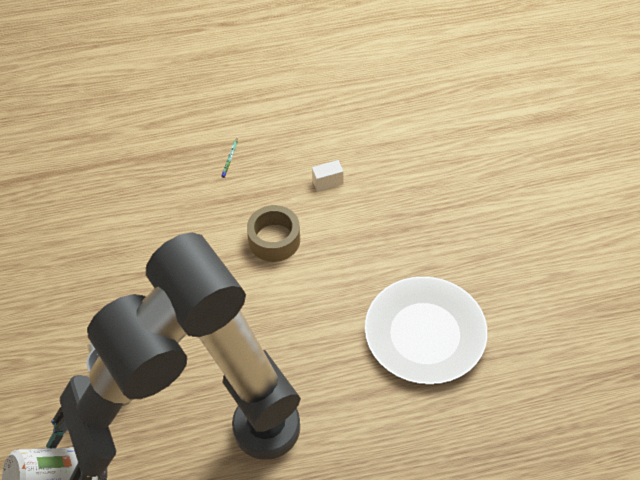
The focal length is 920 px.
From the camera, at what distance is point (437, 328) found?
1724 mm

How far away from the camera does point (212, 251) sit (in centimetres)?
115.4

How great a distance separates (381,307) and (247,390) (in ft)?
1.394

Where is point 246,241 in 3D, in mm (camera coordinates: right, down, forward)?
(-147, 3, 1848)

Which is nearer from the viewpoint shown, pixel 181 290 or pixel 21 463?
pixel 181 290

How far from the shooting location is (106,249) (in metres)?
1.841

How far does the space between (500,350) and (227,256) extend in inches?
22.02

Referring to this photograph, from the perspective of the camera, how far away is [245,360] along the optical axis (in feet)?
4.282

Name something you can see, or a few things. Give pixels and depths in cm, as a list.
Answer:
- plate (426, 330): 172.2 cm

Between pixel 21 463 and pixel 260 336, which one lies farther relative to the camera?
pixel 260 336

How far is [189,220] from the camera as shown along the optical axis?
1.879 metres

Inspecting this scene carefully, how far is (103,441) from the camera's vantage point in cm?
119.2

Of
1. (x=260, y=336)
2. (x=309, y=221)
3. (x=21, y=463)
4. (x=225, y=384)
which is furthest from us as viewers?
(x=309, y=221)

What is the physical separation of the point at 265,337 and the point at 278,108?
579 mm

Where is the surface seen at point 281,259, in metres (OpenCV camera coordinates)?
(-0.076, 0.038, 1.816)

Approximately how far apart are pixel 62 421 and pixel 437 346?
2.366 ft

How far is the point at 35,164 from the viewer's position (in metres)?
1.969

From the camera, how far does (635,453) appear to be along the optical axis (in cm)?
158.4
